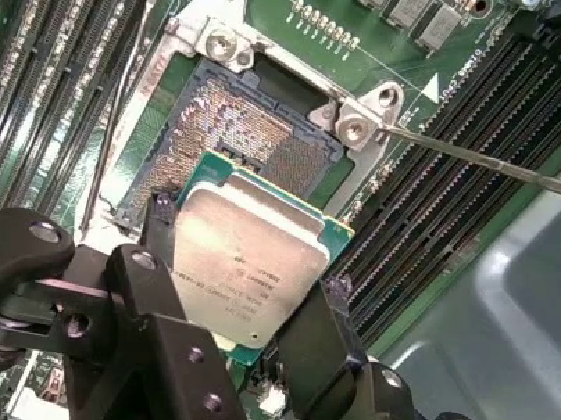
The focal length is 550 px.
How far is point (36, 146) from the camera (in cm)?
16.9
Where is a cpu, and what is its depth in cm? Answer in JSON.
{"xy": [243, 261], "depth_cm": 14.7}
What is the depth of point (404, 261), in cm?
18.8
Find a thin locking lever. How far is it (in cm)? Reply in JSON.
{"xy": [474, 158], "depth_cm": 12.4}
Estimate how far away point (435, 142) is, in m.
0.139
